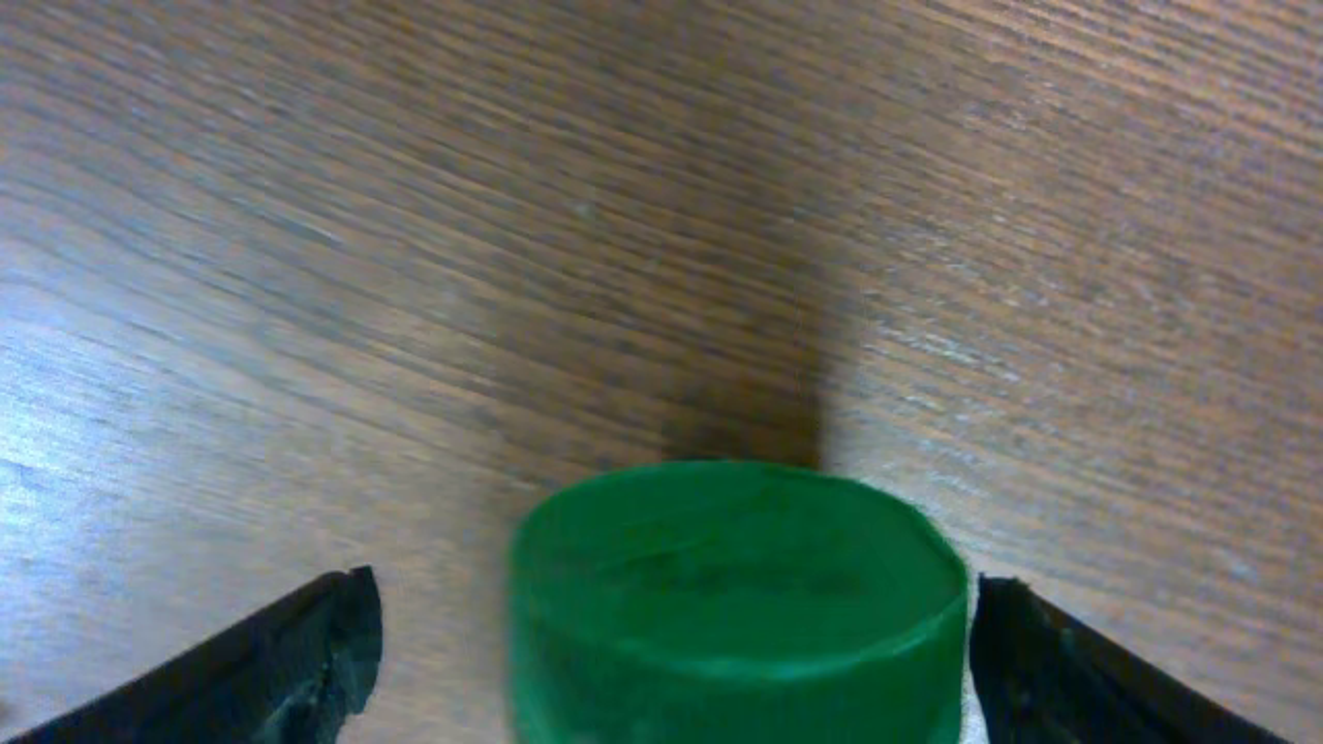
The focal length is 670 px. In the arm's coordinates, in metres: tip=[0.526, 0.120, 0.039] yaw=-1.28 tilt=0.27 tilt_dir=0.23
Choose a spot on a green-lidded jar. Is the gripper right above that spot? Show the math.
Green-lidded jar: pixel (741, 592)
Spot straight below the gripper: (654, 615)
Gap right in the image ≈ 0.012 m
Gap up in the image ≈ 0.004 m
Image right, in the arm's axes = (cos(yaw), sin(yaw)) = (cos(-1.28), sin(-1.28)) = (0.287, -0.958)
Image up, in the arm's axes = (-sin(yaw), cos(yaw)) = (0.958, 0.287)
Move = gap right × image right + gap up × image up = 0.012 × (0.287, -0.958) + 0.004 × (0.958, 0.287) = (0.007, -0.010) m
Goal = tip + move = (0.526, 0.120) + (0.007, -0.010) = (0.533, 0.110) m
Length of the move = √(0.007² + (-0.010)²) = 0.012 m
Lined up (within 0.02 m)? 0.012 < 0.02, so yes
